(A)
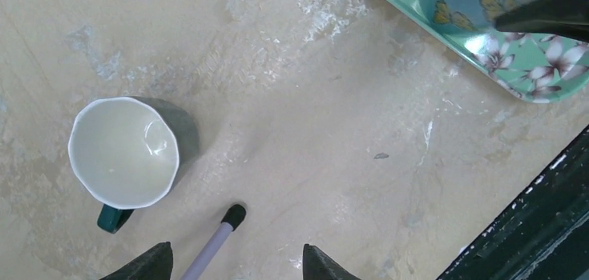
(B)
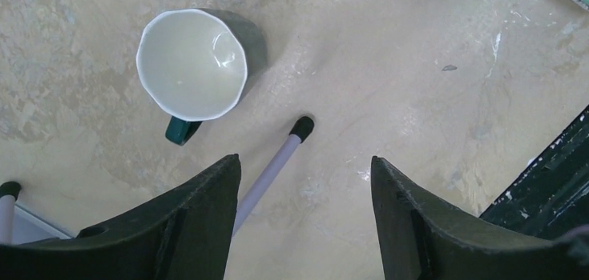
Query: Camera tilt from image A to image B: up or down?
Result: Down.
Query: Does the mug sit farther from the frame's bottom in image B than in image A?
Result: Yes.
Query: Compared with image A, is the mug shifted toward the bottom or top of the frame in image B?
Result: Top.
